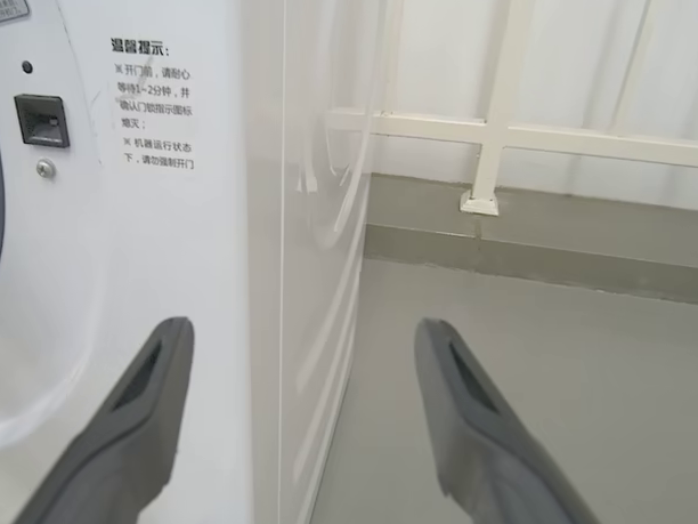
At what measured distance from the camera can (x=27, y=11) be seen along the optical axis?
7.88 inches

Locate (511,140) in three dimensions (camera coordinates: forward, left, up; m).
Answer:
(0.975, -0.271, 0.205)

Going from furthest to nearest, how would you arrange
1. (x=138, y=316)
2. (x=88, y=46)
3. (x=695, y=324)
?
(x=695, y=324)
(x=138, y=316)
(x=88, y=46)

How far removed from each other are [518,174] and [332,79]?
2.841ft

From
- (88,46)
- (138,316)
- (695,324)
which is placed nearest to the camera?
(88,46)

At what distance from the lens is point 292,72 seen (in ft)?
0.781

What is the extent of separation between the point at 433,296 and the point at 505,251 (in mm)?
153

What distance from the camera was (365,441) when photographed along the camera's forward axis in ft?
2.150

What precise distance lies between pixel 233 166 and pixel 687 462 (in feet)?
2.228

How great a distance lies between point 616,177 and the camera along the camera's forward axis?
1096 millimetres

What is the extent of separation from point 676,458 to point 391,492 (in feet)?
1.086

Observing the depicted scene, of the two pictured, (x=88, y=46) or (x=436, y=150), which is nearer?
(x=88, y=46)

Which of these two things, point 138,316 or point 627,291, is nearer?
point 138,316

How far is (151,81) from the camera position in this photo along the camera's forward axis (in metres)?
0.189

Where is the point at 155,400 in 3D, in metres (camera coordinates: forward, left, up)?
(0.081, 0.029, -0.020)

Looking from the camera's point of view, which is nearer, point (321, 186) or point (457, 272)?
point (321, 186)

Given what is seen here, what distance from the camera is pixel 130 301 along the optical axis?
0.791 feet

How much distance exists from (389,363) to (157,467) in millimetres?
699

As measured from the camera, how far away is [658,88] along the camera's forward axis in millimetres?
979

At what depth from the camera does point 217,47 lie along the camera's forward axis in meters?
0.180

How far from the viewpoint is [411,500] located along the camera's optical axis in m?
0.598

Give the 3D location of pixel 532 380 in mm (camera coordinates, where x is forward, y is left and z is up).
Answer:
(769, -236, -155)

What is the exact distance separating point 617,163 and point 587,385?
1.632ft
